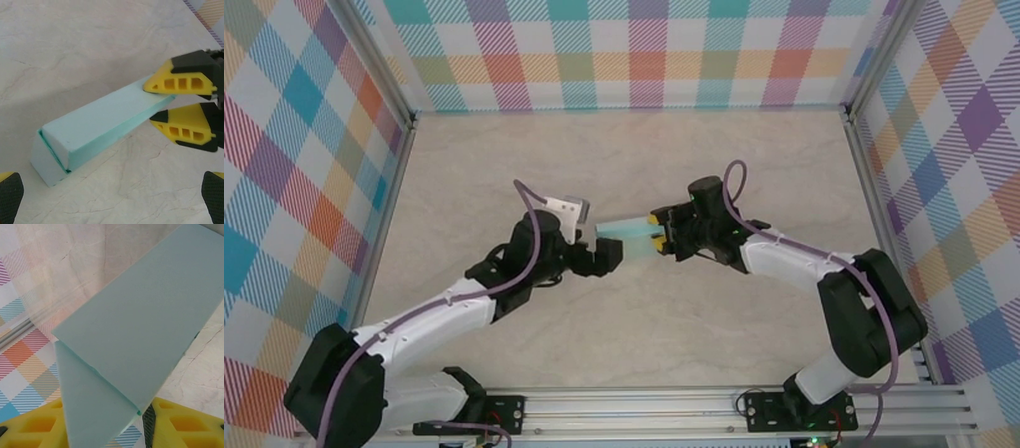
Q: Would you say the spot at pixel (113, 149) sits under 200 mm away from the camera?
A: Nope
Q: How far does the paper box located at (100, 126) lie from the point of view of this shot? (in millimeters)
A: 141 mm
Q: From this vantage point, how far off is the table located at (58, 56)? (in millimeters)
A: 309 mm
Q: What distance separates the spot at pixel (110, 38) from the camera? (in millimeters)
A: 384 mm
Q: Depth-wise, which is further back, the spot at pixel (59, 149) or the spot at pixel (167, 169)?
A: The spot at pixel (167, 169)
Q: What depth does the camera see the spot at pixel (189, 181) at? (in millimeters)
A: 291 mm
